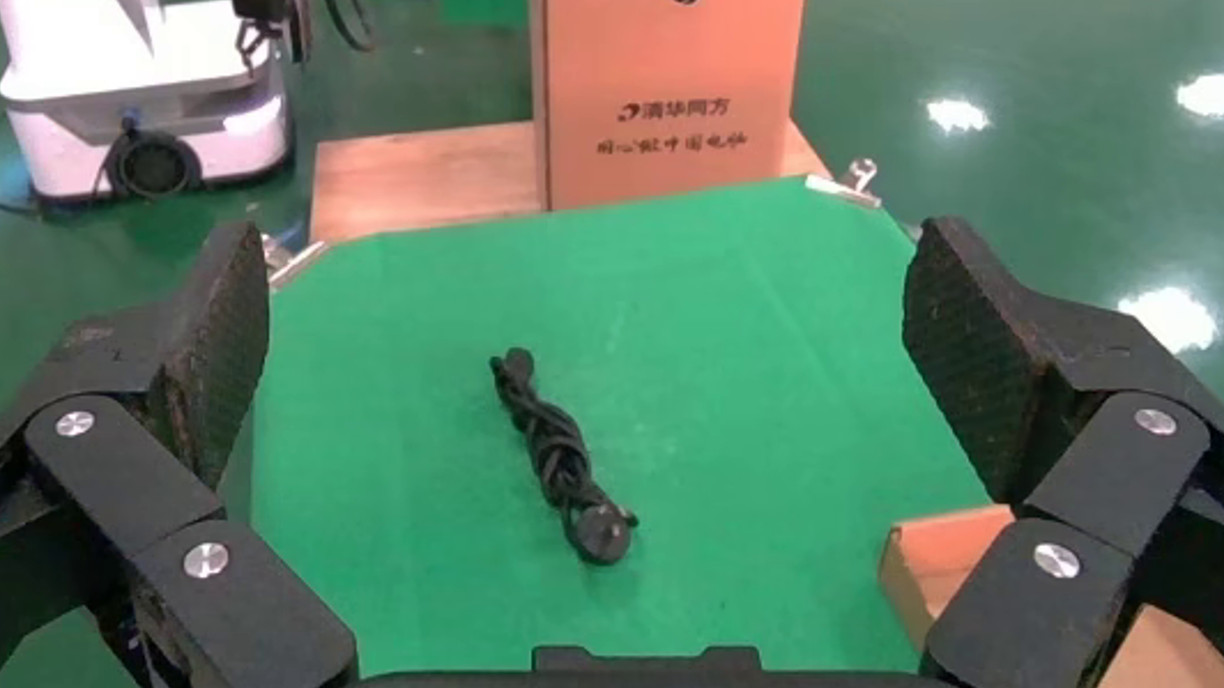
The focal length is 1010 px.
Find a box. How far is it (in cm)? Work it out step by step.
Pixel: (661, 74)
Edge pixels: (539, 16), (801, 8)
Span in pixels = sqrt((801 - 539)**2 + (16 - 8)**2) = 262 px
Actual span ~ 41.1 cm
Depth = focal length * actual span / span in pixels = 1010 * 41.1 / 262 = 158.4 cm
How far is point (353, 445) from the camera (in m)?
0.743
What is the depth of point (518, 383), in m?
0.772
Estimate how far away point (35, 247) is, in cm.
217.9
